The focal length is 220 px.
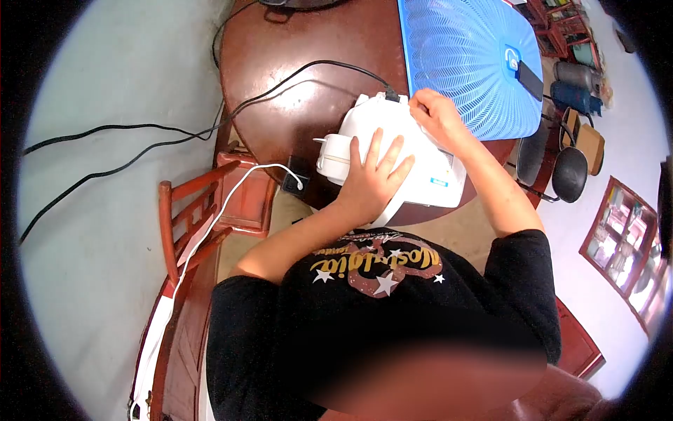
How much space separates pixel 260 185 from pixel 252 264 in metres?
0.66

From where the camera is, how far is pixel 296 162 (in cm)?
56.8

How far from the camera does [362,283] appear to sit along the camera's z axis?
242 millimetres

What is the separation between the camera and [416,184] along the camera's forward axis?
0.36 m

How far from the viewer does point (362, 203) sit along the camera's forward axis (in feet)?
1.10

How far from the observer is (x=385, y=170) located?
0.34 metres

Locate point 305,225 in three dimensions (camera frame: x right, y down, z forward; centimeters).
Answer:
(-6.5, 2.2, 32.9)

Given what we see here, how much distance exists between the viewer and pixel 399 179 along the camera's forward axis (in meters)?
0.34

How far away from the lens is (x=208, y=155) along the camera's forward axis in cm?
73.7

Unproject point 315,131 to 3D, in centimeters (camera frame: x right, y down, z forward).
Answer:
(-8.5, -20.9, 53.9)

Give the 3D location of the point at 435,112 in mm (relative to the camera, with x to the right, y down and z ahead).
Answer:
(133, -150, 284)

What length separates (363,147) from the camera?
1.147ft

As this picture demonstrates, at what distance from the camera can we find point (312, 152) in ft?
1.87

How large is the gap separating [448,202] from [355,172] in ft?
0.69
